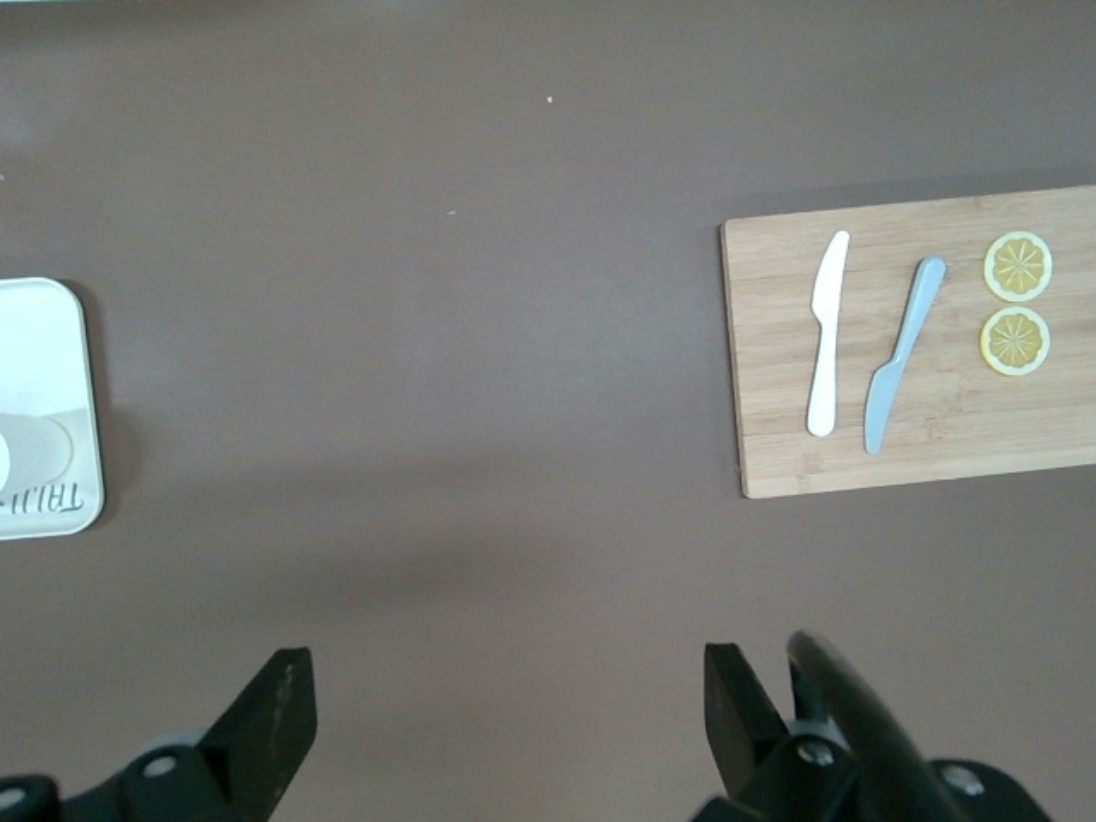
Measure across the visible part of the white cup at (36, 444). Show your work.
Physical span ≈ 5.8 cm
Edges: (36, 416), (36, 485)
Span in pixels = 485 − 416 = 69 px
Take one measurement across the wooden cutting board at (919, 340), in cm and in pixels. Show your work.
Physical span ≈ 23.7 cm
Edges: (906, 202), (932, 479)
Span in pixels = √((932 − 906)² + (479 − 202)²) = 278 px
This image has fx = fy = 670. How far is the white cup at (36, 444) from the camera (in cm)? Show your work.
Depth = focal length × physical span ÷ span in pixels = 670 × 5.8 ÷ 69 = 56.3 cm
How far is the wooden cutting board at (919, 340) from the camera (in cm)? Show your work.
Depth = focal length × physical span ÷ span in pixels = 670 × 23.7 ÷ 278 = 57.1 cm
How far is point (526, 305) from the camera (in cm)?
57.0
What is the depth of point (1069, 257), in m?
0.56
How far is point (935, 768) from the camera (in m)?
0.10
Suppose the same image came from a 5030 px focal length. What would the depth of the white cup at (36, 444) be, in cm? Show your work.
Depth = focal length × physical span ÷ span in pixels = 5030 × 5.8 ÷ 69 = 422.8 cm
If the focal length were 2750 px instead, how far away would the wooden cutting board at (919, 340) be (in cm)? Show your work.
Depth = focal length × physical span ÷ span in pixels = 2750 × 23.7 ÷ 278 = 234.4 cm
